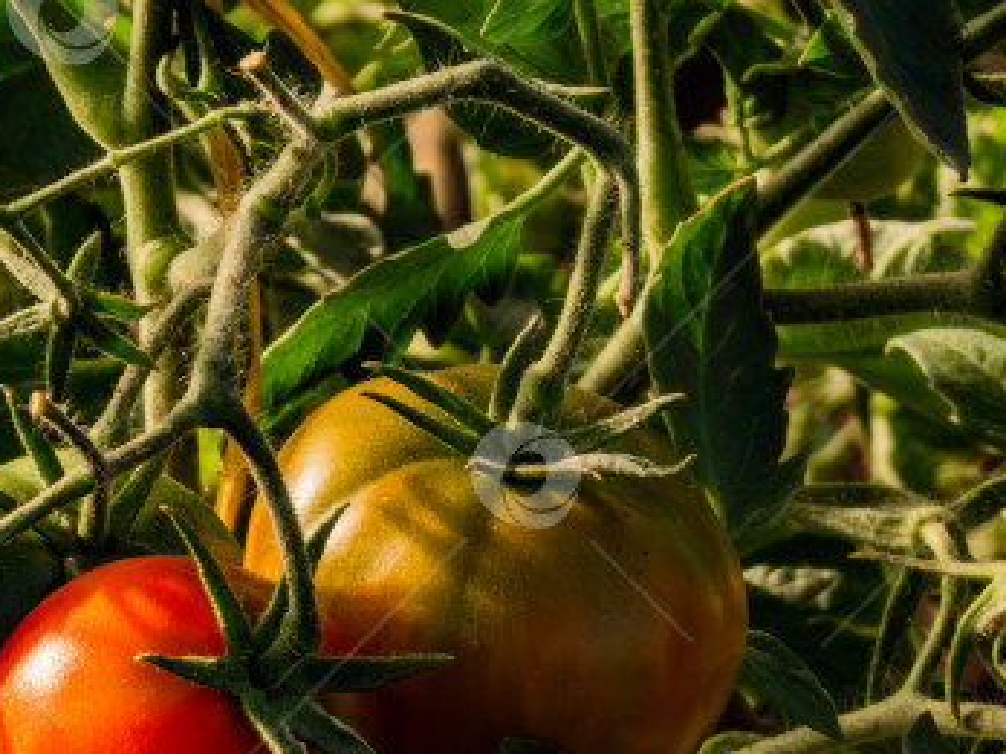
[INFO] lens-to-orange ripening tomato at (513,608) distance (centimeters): 49.1
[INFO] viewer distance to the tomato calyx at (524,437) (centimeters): 49.3
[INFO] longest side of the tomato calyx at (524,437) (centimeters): 4.8
